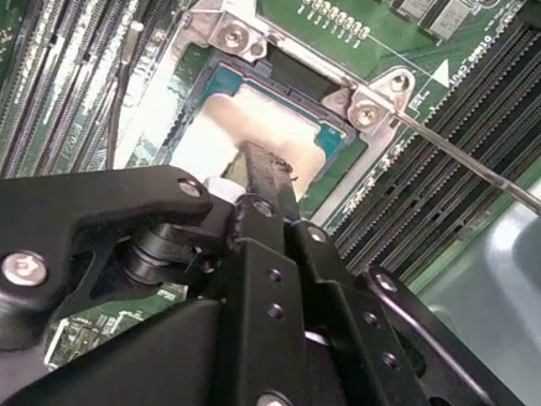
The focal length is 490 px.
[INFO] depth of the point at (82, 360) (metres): 0.063
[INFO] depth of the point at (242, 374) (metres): 0.065
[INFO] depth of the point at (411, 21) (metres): 0.145
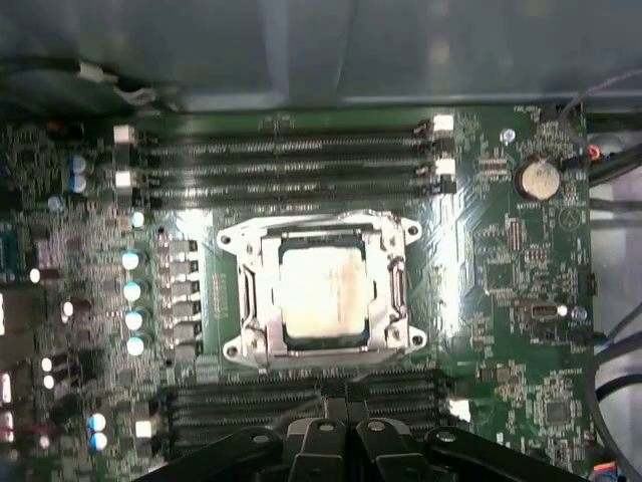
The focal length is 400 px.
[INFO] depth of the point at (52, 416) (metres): 0.180
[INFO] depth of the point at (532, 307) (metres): 0.195
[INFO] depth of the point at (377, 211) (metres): 0.202
